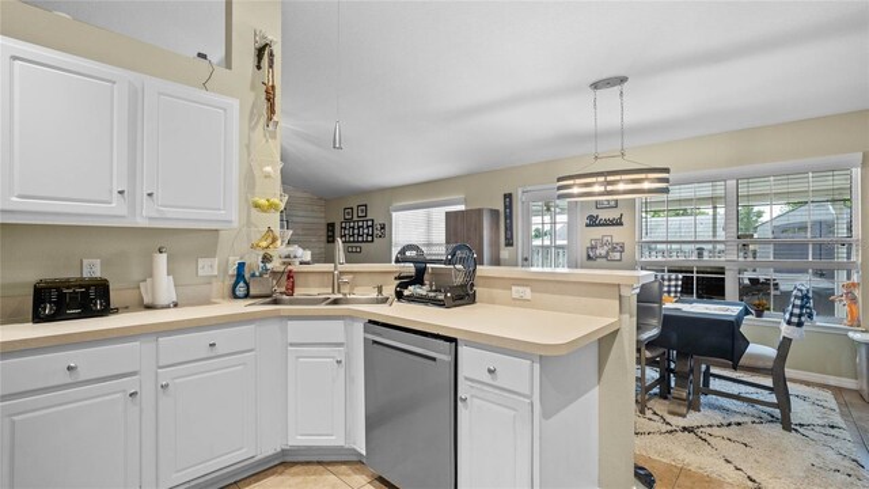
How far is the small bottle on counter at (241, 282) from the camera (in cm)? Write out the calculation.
Edge pixels: (240, 260), (240, 299)
Real span ~ 25.0 cm
Apparent span = 299 - 260 = 39 px
Focal length ~ 390 px
Depth = focal length * real span / apparent span = 390 * 25.0 / 39 = 250.0 cm
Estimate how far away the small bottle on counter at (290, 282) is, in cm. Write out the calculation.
Edge pixels: (291, 266), (288, 296)
Real span ~ 20.1 cm
Apparent span = sqrt((291 - 288)**2 + (296 - 266)**2) = 30 px
Depth = focal length * real span / apparent span = 390 * 20.1 / 30 = 261.3 cm
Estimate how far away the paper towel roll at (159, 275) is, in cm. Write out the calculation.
Edge pixels: (159, 249), (160, 307)
Real span ~ 32.0 cm
Apparent span = sqrt((160 - 159)**2 + (307 - 249)**2) = 58 px
Depth = focal length * real span / apparent span = 390 * 32.0 / 58 = 215.2 cm
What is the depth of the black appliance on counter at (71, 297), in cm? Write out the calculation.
Edge pixels: (32, 301), (110, 296)
Real span ~ 36.7 cm
Apparent span = sqrt((110 - 32)**2 + (301 - 296)**2) = 78 px
Depth = focal length * real span / apparent span = 390 * 36.7 / 78 = 183.5 cm
